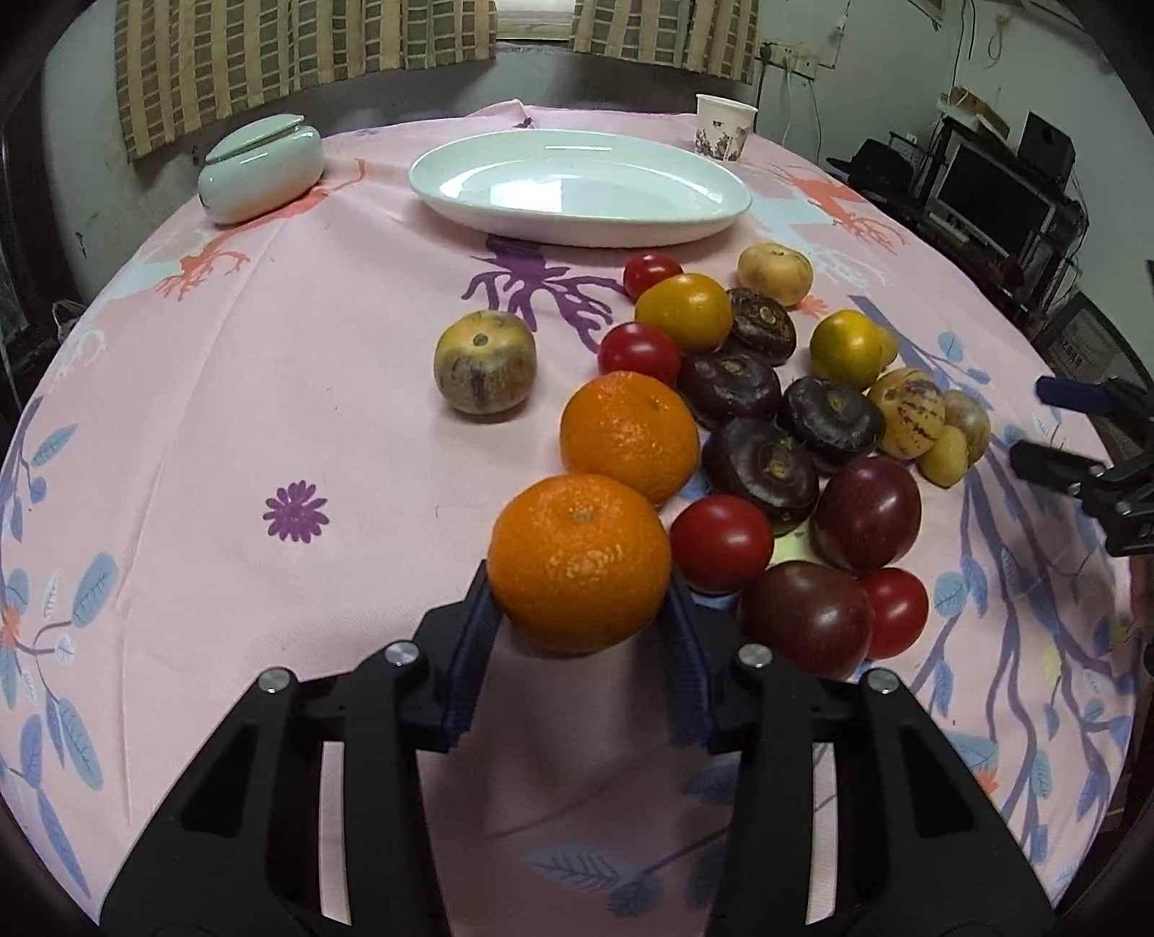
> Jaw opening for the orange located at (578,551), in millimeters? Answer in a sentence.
The orange located at (578,551) measures 42 mm across.
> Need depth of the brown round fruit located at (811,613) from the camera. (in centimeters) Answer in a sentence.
Relative to the camera, the brown round fruit located at (811,613) sits at a depth of 9.2 cm.
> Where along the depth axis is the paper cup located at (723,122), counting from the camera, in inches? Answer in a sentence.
The paper cup located at (723,122) appears at a camera distance of 14.3 in.
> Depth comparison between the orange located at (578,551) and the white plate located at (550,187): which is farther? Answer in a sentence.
As for the orange located at (578,551) and the white plate located at (550,187), the farther away is the white plate.
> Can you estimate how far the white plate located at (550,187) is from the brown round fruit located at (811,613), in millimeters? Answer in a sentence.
distance from the brown round fruit located at (811,613) to the white plate located at (550,187) is roughly 336 mm
